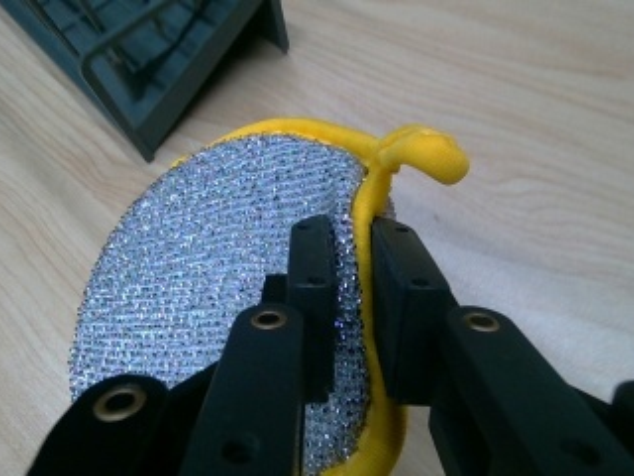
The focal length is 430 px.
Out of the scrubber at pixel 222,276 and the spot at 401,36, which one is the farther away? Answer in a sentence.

Between the scrubber at pixel 222,276 and the spot at 401,36, the object deeper in the scene is the spot at 401,36.

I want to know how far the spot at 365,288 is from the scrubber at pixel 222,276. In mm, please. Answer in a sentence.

In the real scene, the spot at 365,288 and the scrubber at pixel 222,276 are separated by 38 mm, point to point.

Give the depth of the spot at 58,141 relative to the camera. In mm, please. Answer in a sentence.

The picture puts the spot at 58,141 at a depth of 221 mm.

